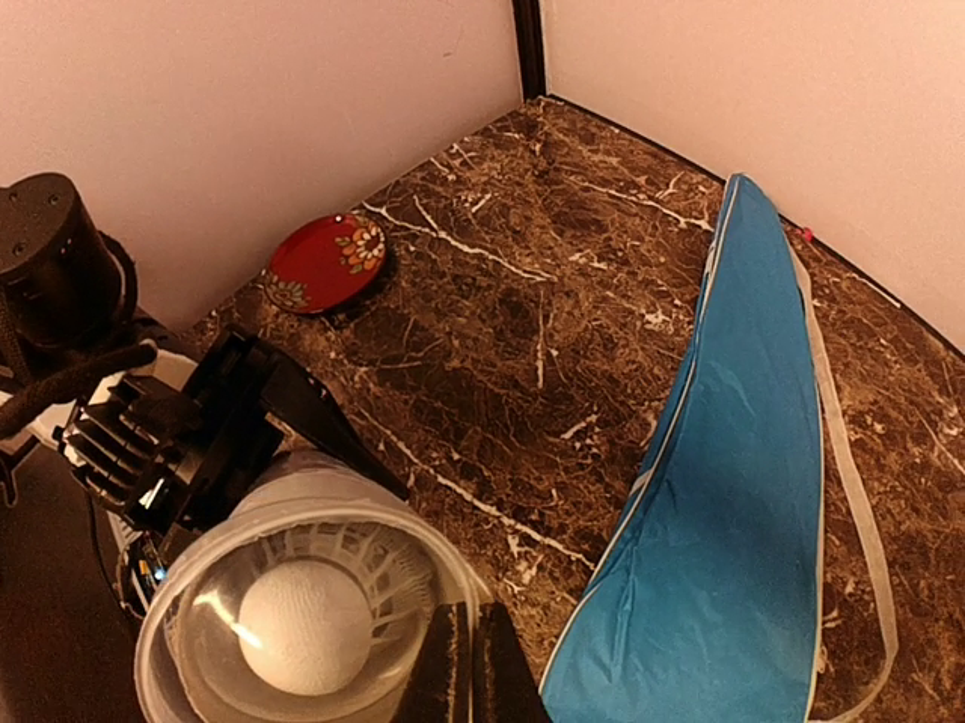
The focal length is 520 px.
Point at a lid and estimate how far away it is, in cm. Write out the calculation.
Position in the image: (333, 256)
Opposite edges: (269, 296), (380, 230)
Apparent size = sqrt((380 - 269)^2 + (296 - 230)^2) = 129 px
Physical size: about 15.6 cm
Depth = focal length * physical size / apparent size = 520 * 15.6 / 129 = 62.9 cm
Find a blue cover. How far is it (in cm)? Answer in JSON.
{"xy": [691, 628], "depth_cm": 34.0}
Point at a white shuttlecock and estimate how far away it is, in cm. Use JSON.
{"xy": [303, 616], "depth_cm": 9.1}
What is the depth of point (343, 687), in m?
0.095
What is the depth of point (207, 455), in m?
0.185
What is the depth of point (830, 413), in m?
0.416
